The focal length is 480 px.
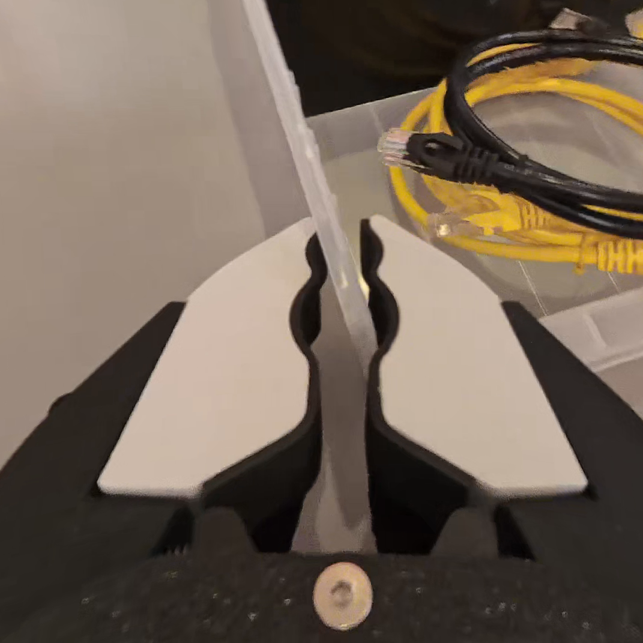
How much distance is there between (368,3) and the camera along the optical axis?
0.167 m

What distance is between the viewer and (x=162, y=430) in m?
0.074

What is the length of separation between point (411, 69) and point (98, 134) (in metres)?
0.152

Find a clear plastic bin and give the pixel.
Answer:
(266, 32)

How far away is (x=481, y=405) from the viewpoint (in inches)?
2.94

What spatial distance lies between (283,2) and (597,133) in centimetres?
16.3

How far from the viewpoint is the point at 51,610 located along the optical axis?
5.7 centimetres

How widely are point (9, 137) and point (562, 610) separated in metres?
0.276

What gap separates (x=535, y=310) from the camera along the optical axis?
19.3cm

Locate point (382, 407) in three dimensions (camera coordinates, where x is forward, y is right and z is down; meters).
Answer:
(0.075, 0.009, 0.012)

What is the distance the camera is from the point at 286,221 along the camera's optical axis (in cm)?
21.3

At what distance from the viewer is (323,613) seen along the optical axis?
0.176ft

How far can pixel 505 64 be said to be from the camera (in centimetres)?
17.3

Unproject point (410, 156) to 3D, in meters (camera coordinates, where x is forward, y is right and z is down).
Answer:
(0.153, 0.030, -0.055)
